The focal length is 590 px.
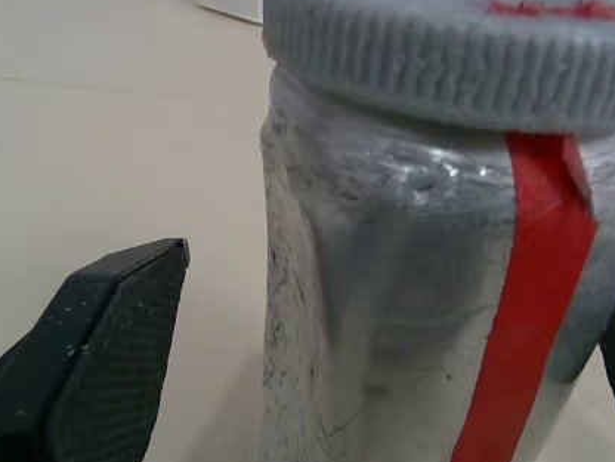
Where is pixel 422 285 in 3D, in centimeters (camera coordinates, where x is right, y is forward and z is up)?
(1.2, 6.1, -0.6)

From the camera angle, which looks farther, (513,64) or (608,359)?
(608,359)

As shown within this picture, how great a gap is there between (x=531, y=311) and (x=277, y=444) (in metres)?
0.05

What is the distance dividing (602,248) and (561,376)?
2.1 centimetres

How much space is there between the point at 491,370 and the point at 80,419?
0.150ft

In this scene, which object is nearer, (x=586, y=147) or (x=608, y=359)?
(x=586, y=147)

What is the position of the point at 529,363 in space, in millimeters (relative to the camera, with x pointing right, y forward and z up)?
(26, 68, -16)

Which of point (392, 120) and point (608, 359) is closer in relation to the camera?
point (392, 120)

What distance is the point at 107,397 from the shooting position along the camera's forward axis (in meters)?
0.07

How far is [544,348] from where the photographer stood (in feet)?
0.22

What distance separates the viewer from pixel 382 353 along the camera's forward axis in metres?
0.07

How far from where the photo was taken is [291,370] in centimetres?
8.6

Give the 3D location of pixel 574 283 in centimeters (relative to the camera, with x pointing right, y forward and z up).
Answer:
(3.0, 6.3, -0.6)

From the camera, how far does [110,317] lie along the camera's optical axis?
71mm

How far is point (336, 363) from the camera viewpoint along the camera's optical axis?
0.07 m

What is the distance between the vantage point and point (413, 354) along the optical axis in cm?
6.6

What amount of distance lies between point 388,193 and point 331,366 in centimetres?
2.7

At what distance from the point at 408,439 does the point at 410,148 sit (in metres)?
0.04

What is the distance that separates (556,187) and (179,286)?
0.06 metres

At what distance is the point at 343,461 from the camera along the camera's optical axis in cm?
8.2

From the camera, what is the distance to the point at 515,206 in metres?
0.06
